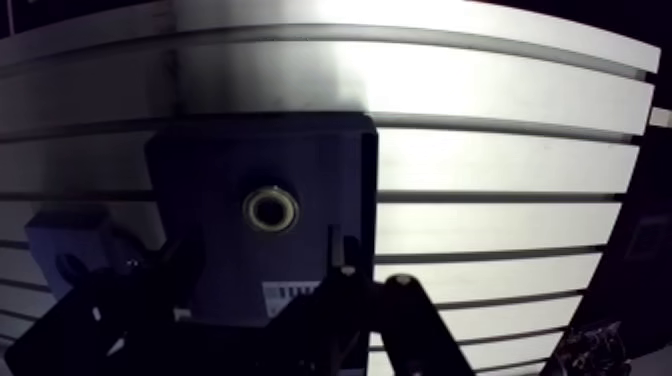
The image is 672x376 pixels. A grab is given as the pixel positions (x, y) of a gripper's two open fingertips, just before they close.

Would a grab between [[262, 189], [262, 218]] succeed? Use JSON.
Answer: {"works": false, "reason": "too_narrow"}

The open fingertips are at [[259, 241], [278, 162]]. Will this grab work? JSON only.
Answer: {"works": true}

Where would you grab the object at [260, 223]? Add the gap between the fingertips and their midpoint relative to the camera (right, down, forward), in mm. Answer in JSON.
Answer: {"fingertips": [[227, 194], [315, 215]], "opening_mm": 55, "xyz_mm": [-36, 4, 231]}

